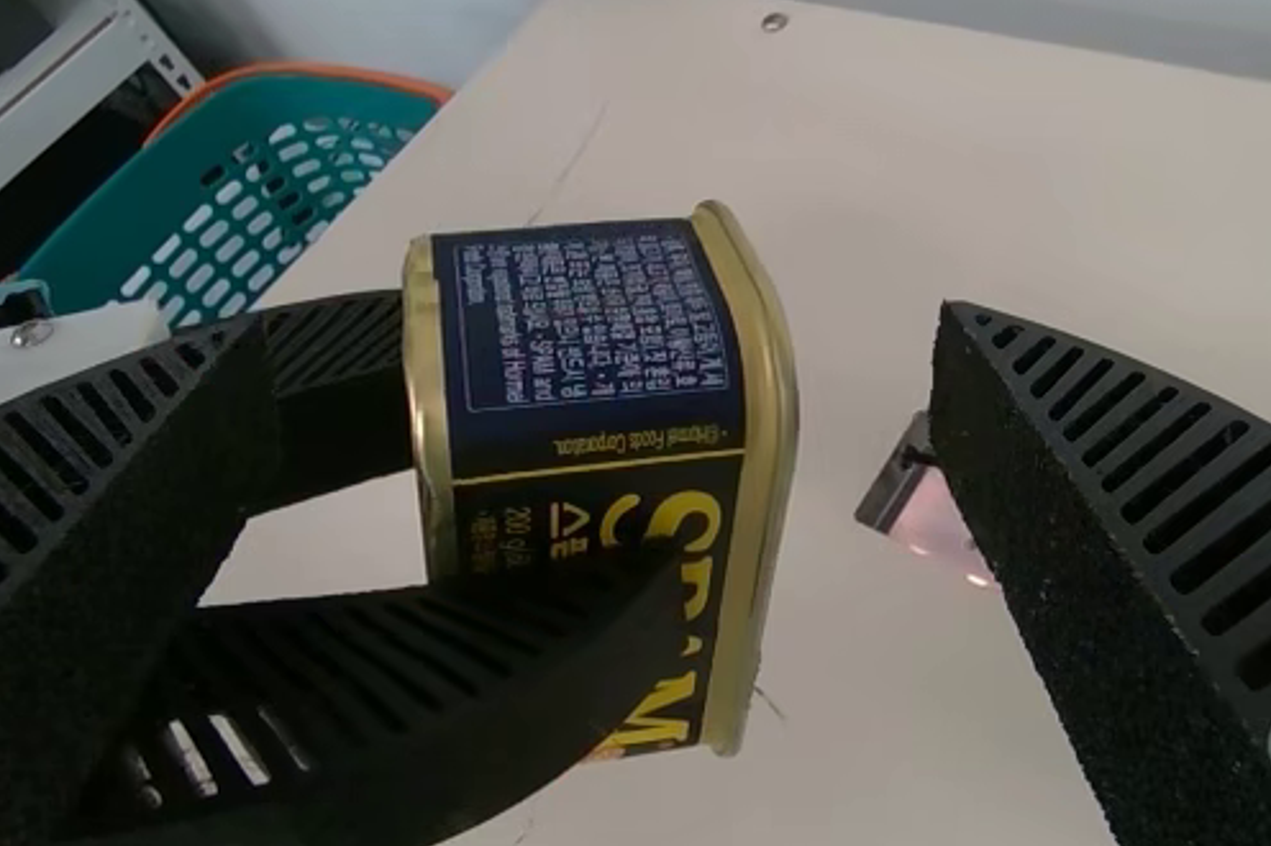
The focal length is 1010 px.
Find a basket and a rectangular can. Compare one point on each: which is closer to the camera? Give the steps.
Basket: at (270, 149), depth ≈ 83.7 cm
Rectangular can: at (600, 375), depth ≈ 13.3 cm
Compare the depths: 13.3 < 83.7
Closer to the camera: rectangular can
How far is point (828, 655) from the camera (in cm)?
34.4
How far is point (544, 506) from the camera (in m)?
0.134
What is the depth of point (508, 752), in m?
0.119
